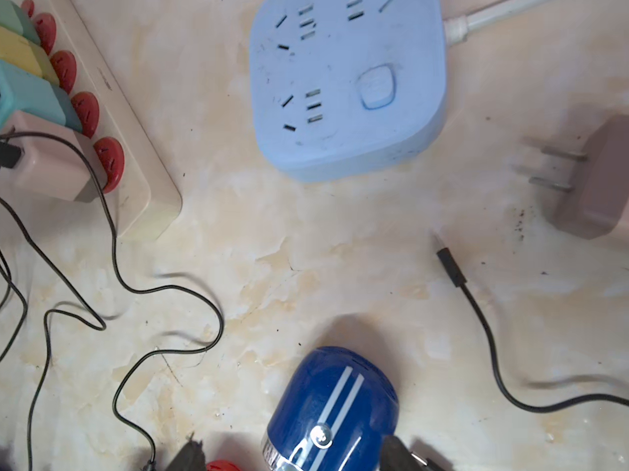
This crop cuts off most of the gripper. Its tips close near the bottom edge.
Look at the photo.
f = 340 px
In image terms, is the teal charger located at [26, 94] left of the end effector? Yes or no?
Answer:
yes
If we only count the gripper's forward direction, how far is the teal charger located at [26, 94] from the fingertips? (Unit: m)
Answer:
Estimated 0.168 meters.
